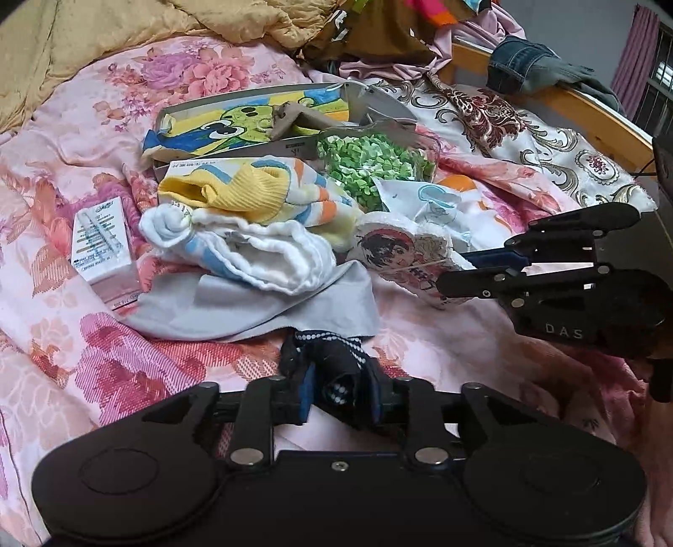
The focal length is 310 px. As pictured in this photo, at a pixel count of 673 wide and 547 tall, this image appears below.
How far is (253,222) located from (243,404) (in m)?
0.114

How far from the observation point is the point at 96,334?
0.138 meters

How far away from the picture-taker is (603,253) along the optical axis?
0.423 feet

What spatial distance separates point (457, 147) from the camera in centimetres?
45.7

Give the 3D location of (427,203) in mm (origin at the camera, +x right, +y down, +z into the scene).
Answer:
(67, -67, 231)

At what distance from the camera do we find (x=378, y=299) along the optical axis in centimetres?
22.4

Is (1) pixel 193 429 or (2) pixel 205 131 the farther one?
(2) pixel 205 131

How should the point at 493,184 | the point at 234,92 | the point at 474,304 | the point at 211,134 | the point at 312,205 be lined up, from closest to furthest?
the point at 312,205
the point at 474,304
the point at 493,184
the point at 211,134
the point at 234,92

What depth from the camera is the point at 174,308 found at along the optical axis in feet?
0.563

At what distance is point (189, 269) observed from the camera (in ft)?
0.616

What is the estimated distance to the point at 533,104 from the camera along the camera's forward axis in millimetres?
454

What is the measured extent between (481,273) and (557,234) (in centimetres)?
6.2

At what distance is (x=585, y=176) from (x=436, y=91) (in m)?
0.324

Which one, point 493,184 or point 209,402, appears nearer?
point 209,402

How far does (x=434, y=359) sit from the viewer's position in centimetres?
19.3

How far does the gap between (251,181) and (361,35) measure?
0.619 m

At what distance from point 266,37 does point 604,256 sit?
807 millimetres

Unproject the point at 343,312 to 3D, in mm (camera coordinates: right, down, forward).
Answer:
(2, 13, 190)

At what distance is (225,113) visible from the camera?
1.532 feet

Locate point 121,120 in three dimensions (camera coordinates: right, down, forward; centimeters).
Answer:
(-39.6, -30.8, 40.4)

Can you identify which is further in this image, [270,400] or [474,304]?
[474,304]

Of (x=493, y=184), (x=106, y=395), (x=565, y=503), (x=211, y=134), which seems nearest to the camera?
(x=565, y=503)
